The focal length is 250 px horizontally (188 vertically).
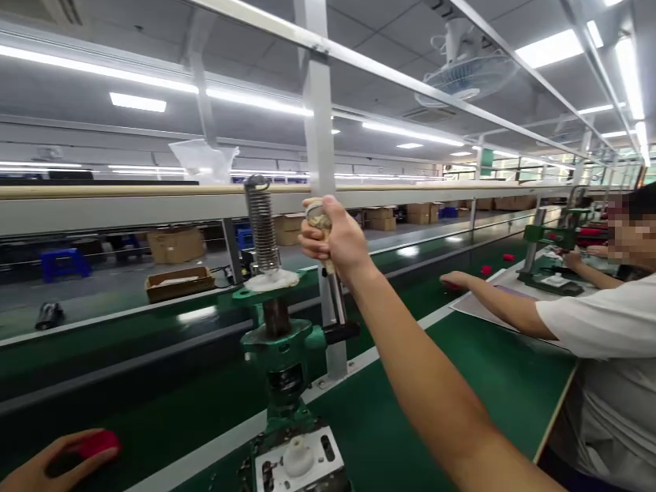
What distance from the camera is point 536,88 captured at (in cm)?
135.4

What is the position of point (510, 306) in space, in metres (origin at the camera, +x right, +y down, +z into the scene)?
(0.470, 0.210, 0.578)

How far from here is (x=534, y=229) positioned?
82.4cm

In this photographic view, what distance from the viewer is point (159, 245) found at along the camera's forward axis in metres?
4.46

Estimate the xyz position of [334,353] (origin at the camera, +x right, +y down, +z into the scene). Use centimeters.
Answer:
(1.7, 28.5, 51.2)

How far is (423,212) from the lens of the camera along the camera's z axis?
6.58 m

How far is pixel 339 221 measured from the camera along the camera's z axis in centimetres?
28.3

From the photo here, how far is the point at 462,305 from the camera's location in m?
0.75

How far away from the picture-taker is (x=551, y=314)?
0.47m

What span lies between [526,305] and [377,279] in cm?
55.7

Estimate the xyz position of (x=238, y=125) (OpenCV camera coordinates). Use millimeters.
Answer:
(-404, -743, 1176)

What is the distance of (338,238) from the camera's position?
0.28 meters

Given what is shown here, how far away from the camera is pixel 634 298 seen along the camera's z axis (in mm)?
368

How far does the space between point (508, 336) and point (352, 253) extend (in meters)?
0.61
